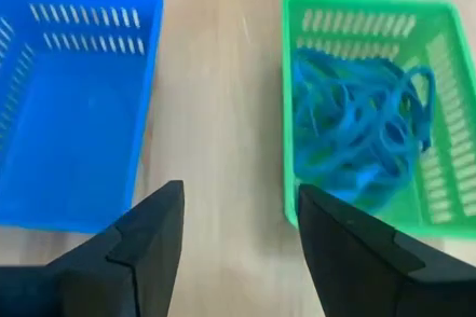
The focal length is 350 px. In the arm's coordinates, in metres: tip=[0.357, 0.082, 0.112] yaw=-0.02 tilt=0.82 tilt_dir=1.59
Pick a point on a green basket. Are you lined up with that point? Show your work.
Green basket: at (454, 203)
Where the gripper would land if it went straight down: (234, 248)
Offset right in the picture ≈ 0.128 m
Offset up in the picture ≈ 0.022 m
Picture right, in the arm's axes = (cos(yaw), sin(yaw)) = (cos(-0.02), sin(-0.02)) = (1.000, -0.020)
Picture up, in the arm's axes = (-sin(yaw), cos(yaw)) = (0.020, 1.000)
Move = offset right · picture right + offset up · picture up = 0.128 · (1.000, -0.020) + 0.022 · (0.020, 1.000) = (0.128, 0.019) m
New position = tip + move = (0.357, 0.082) + (0.128, 0.019) = (0.485, 0.101) m
Length of the move = √(0.128² + 0.019²) = 0.129 m
Lined up (within 0.02 m)? 0.129 ≥ 0.02, so no
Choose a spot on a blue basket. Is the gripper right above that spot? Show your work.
Blue basket: at (26, 159)
Where the gripper would land if it went straight down: (234, 248)
Offset right in the picture ≈ -0.138 m
Offset up in the picture ≈ 0.056 m
Picture right, in the arm's axes = (cos(yaw), sin(yaw)) = (cos(-0.02), sin(-0.02)) = (1.000, -0.020)
Picture up, in the arm's axes = (-sin(yaw), cos(yaw)) = (0.020, 1.000)
Move = offset right · picture right + offset up · picture up = -0.138 · (1.000, -0.020) + 0.056 · (0.020, 1.000) = (-0.137, 0.059) m
New position = tip + move = (0.357, 0.082) + (-0.137, 0.059) = (0.220, 0.141) m
Length of the move = √((-0.137)² + 0.059²) = 0.149 m
Lined up (within 0.02 m)? 0.149 ≥ 0.02, so no
